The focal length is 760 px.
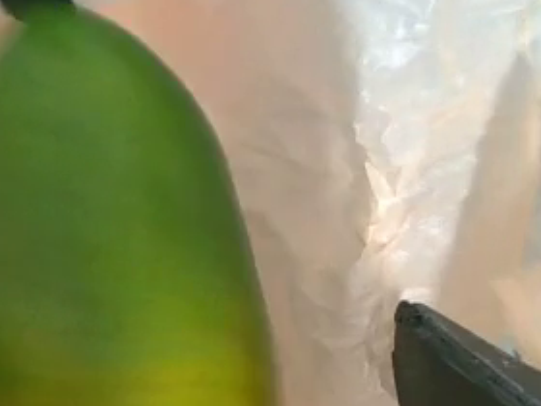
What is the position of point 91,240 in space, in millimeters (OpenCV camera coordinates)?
(-30, 6, 126)

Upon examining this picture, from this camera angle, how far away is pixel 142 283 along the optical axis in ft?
0.413

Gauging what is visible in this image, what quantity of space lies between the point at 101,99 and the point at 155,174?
0.055ft

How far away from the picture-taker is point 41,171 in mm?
129

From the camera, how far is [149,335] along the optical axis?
124 mm

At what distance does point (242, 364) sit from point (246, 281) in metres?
0.016

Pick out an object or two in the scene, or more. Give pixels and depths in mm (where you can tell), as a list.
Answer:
- bag (470, 124)
- mango (116, 356): 122 mm

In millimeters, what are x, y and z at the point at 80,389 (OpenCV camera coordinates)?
(-32, 31, 122)

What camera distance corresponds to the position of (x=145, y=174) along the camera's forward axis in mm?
131

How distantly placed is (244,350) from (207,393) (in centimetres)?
1.2

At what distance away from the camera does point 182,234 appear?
0.434 feet

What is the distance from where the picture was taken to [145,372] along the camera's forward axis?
12.2 cm

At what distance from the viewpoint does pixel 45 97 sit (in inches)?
5.23

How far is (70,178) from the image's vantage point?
128 millimetres

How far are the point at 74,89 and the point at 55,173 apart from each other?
16 mm
